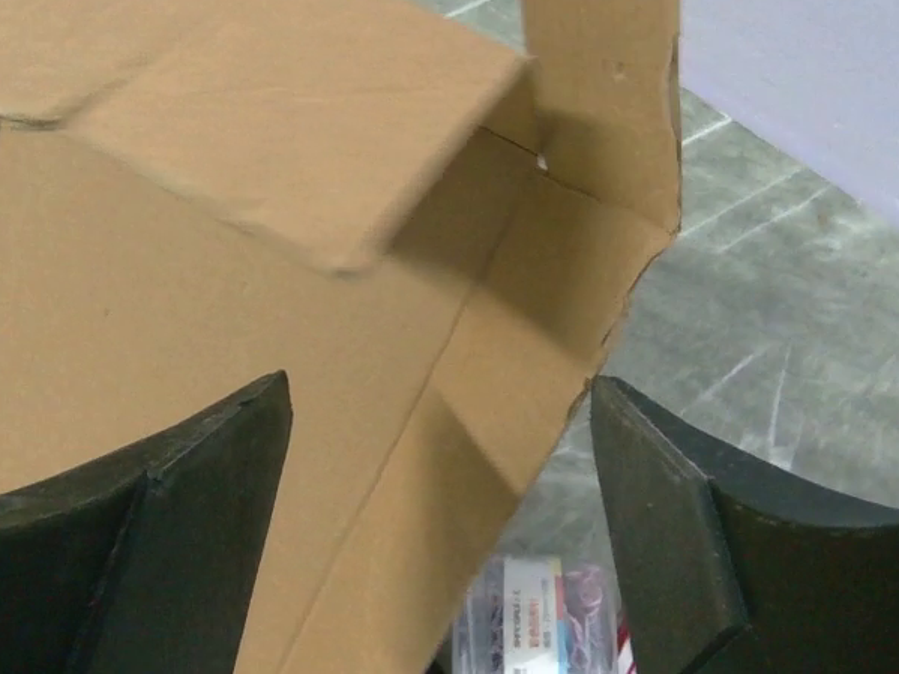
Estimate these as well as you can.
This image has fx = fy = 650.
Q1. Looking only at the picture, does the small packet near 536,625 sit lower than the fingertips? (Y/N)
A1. Y

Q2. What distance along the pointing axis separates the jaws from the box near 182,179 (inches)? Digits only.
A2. 0.2

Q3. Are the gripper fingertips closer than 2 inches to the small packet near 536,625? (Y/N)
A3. N

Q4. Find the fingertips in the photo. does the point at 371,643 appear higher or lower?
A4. lower

